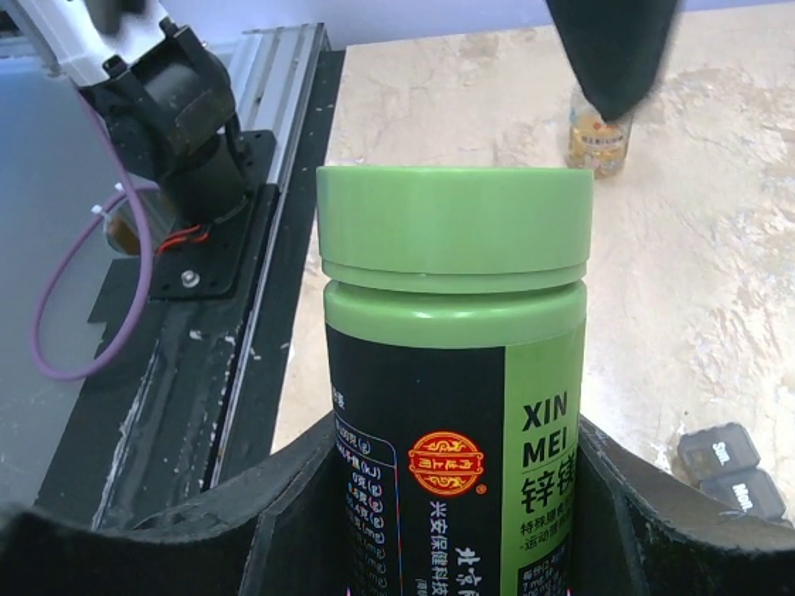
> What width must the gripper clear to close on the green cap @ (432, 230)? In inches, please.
0.7 in
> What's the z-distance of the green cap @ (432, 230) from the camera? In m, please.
0.080 m
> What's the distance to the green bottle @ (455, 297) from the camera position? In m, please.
0.085 m
